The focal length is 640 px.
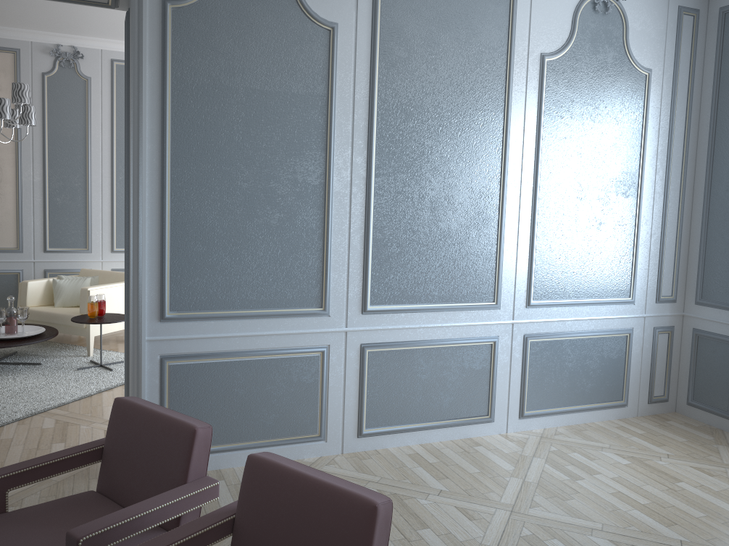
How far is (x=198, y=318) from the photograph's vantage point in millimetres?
3012

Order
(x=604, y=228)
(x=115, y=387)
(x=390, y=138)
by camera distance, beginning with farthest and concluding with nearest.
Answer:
(x=115, y=387) → (x=604, y=228) → (x=390, y=138)

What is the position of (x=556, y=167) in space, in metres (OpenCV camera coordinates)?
(1.11, -0.61, 3.70)

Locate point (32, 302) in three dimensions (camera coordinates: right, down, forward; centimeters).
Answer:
(-281, 25, 544)

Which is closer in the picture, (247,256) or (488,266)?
(247,256)

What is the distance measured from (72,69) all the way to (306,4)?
3833mm

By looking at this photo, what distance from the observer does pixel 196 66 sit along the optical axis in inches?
113

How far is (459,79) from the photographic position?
340 cm

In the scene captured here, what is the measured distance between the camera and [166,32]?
110 inches

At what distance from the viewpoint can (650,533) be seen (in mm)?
2676

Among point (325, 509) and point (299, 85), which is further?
point (299, 85)

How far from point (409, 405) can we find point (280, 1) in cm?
216

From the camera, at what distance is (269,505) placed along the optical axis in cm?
167

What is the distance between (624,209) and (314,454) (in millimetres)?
2352

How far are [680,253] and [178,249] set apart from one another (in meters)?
3.12

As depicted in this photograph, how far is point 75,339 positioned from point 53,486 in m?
3.14

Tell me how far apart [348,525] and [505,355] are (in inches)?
92.6

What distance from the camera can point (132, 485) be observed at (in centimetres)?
207

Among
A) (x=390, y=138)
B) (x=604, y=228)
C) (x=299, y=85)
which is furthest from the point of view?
(x=604, y=228)

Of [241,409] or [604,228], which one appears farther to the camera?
[604,228]

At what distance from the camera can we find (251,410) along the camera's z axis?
3168 millimetres

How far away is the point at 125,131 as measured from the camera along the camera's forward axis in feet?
9.92

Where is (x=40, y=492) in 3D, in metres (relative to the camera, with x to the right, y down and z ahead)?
(-1.42, 0.96, 2.84)
